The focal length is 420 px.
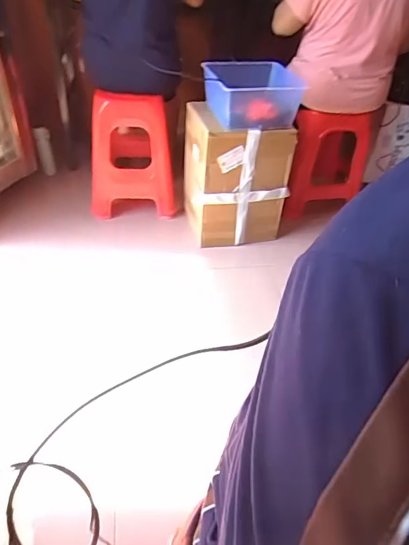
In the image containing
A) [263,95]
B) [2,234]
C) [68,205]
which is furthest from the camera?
[68,205]

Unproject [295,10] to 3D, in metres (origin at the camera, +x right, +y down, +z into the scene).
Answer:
(0.312, -0.896, 1.460)

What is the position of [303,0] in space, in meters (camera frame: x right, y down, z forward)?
(0.335, -0.919, 1.446)

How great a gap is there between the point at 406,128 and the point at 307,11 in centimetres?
72.4

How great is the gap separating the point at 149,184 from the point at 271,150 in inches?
21.15

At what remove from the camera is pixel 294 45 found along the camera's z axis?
83.66 inches

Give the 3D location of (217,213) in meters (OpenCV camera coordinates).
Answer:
(0.050, -0.232, 1.666)

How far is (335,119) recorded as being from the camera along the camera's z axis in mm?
1723

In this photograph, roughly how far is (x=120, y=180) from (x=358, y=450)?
5.807ft

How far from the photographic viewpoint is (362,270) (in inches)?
5.11

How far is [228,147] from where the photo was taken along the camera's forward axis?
150.7 centimetres

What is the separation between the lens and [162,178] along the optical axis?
5.819 ft

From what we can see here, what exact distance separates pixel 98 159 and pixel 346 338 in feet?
5.689

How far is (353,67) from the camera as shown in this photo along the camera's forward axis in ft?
5.020

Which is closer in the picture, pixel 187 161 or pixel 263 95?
pixel 263 95

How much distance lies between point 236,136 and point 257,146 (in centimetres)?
8.4

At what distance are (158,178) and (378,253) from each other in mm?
1702

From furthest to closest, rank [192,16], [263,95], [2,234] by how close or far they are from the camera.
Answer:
[2,234] > [192,16] > [263,95]

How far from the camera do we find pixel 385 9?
4.725 feet

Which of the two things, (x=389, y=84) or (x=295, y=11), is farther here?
(x=389, y=84)

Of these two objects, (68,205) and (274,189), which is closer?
(274,189)

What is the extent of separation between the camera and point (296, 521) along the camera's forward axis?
4.67 inches

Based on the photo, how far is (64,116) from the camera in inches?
72.69
